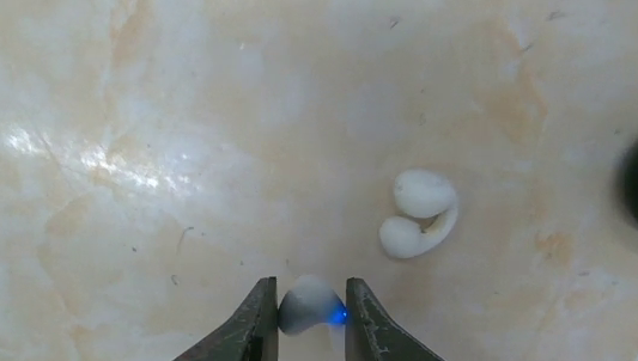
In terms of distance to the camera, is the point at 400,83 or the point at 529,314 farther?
the point at 529,314

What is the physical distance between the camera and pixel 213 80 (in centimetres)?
15.0

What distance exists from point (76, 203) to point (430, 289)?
115 mm

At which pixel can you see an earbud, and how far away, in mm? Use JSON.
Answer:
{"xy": [302, 310], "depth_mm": 149}

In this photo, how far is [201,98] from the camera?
0.151 metres

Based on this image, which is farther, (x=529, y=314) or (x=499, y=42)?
(x=529, y=314)

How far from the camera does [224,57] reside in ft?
0.487

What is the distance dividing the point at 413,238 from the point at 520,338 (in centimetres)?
6.0

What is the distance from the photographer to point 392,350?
9.1cm

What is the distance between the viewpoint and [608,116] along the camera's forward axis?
0.512 ft

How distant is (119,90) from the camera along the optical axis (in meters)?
0.150

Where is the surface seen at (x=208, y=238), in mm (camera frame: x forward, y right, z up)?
(162, -35, -18)

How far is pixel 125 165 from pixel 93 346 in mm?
65

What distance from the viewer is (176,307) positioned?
0.552ft

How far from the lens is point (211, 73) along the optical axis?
14.9 cm

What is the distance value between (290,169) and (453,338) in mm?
82

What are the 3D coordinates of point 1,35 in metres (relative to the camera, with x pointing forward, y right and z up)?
(0.145, -0.087, 0.039)
